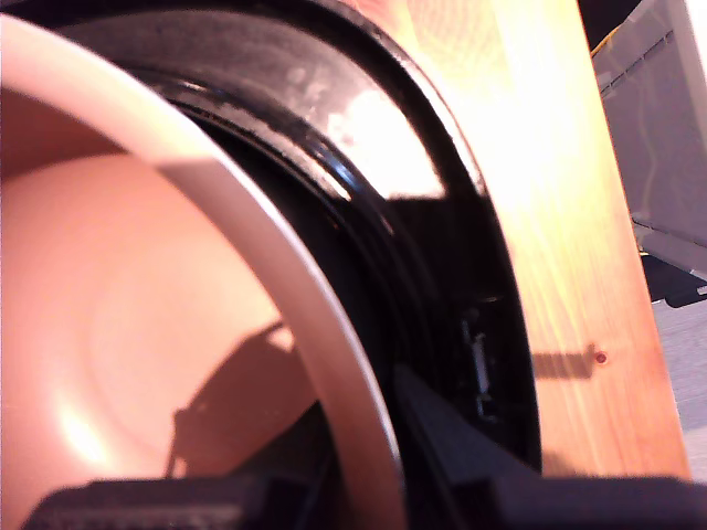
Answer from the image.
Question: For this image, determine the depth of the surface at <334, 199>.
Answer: 131 mm

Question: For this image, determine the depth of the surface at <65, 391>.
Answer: 145 mm

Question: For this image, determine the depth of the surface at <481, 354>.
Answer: 124 mm

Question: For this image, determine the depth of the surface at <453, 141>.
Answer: 126 mm

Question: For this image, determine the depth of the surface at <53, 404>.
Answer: 145 mm

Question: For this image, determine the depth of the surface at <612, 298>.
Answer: 298 mm

